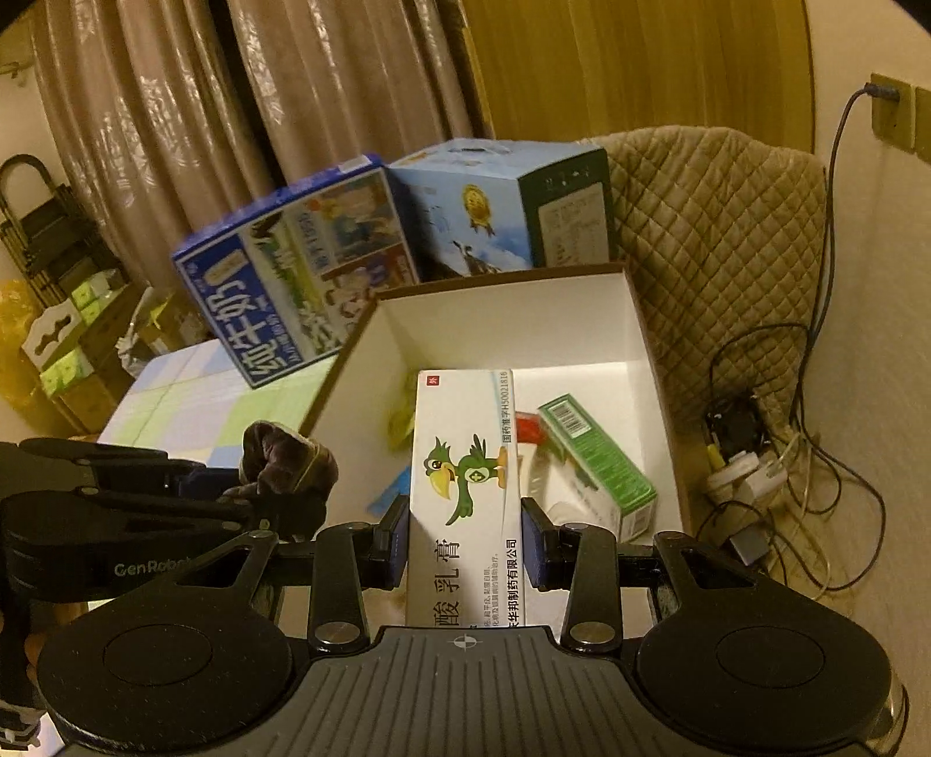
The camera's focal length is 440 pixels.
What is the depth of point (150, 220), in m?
1.377
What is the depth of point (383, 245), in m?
0.505
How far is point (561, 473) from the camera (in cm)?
35.1
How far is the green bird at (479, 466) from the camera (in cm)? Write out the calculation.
Real size ~ 2.6 cm
Edges: (432, 485), (506, 456)
Apparent size = sqrt((506 - 432)**2 + (485 - 456)**2) = 79 px
Depth = focal length * real size / apparent size = 440 * 2.6 / 79 = 14.5 cm
